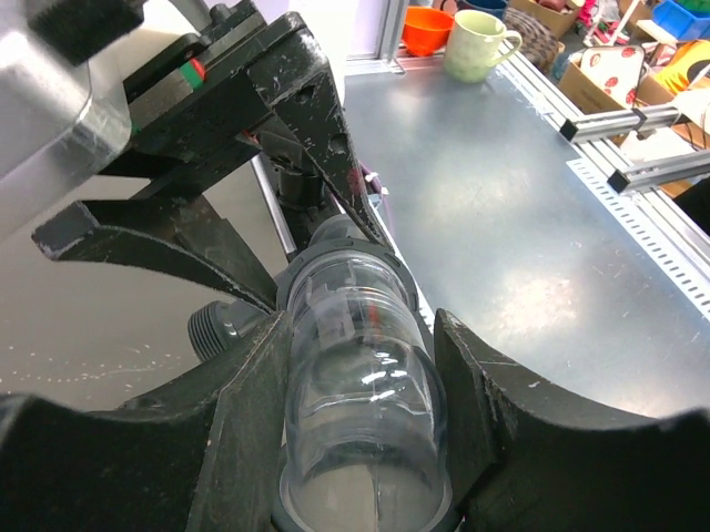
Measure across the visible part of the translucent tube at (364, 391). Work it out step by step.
Physical size ≈ 4.4 cm
Endpoints: (290, 391), (442, 391)
Size in pixels = 442 - 290 = 152 px
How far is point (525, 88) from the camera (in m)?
0.791
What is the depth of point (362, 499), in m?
0.109
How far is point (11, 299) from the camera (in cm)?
41.8
